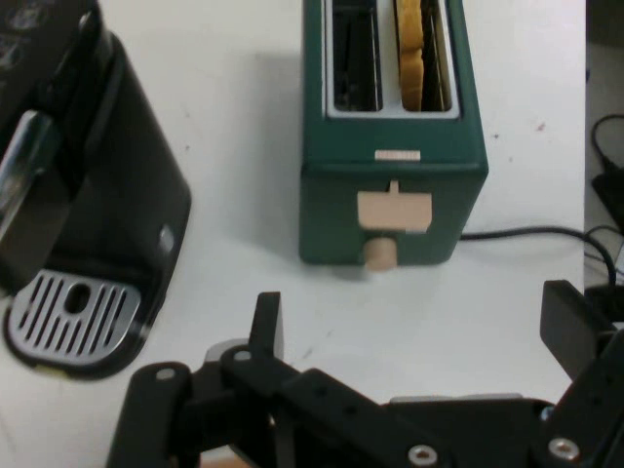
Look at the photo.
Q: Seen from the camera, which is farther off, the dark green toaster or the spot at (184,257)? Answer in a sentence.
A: Of the dark green toaster and the spot at (184,257), the more remote from the camera is the spot at (184,257).
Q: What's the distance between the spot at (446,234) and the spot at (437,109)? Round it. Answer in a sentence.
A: The estimated distance from the spot at (437,109) to the spot at (446,234) is 10 cm.
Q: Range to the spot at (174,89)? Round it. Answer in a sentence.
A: In this image, the depth of the spot at (174,89) is roughly 62 cm.
